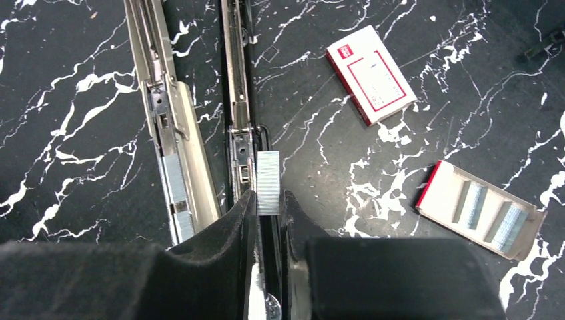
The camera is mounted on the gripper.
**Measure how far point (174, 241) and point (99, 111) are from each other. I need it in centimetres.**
roughly 13.6 centimetres

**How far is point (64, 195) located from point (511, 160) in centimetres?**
~34.7 centimetres

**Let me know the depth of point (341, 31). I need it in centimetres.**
Roughly 23.5 centimetres from the viewpoint.

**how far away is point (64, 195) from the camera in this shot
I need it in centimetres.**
I'd say 23.2 centimetres.

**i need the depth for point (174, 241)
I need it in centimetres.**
Roughly 19.0 centimetres from the viewpoint.

